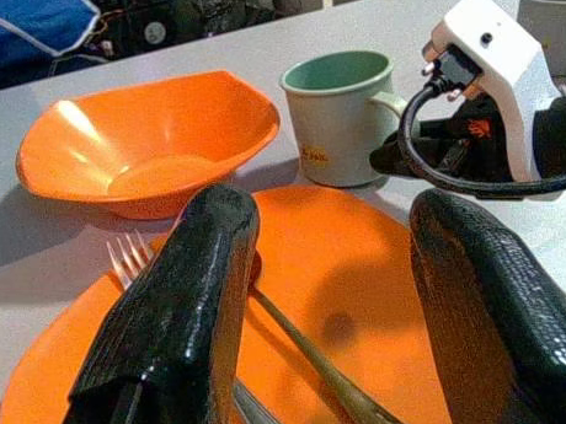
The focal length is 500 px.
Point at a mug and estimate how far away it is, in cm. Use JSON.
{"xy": [343, 107], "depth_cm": 32.6}
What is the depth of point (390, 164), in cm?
32.2
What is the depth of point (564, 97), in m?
0.245
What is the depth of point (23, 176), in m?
0.316
